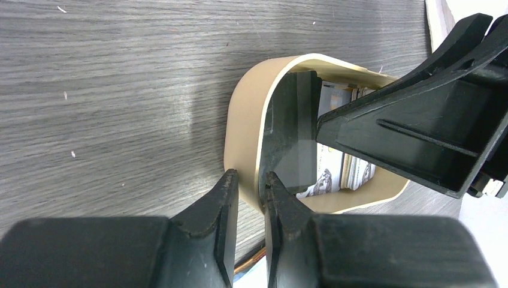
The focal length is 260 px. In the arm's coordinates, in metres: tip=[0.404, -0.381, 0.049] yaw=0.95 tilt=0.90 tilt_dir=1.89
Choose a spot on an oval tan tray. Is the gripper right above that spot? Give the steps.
Oval tan tray: pixel (385, 186)
Where the gripper would land: (225, 166)
Offset right in the picture ~ 0.144 m
Offset up in the picture ~ -0.033 m
Picture right, in the arm's axes = (cos(yaw), sin(yaw)) = (cos(0.95), sin(0.95)) = (0.582, 0.813)
Picture up, in the arm's axes = (-sin(yaw), cos(yaw)) = (-0.813, 0.582)
Move = offset right * picture right + offset up * picture up = 0.144 * (0.582, 0.813) + (-0.033) * (-0.813, 0.582) = (0.111, 0.098) m
Target = tip + move = (0.404, -0.381) + (0.111, 0.098) = (0.515, -0.283) m
Distance to move = sqrt(0.111**2 + 0.098**2) = 0.148 m
Lined up (within 0.02 m)? 0.148 >= 0.02, so no
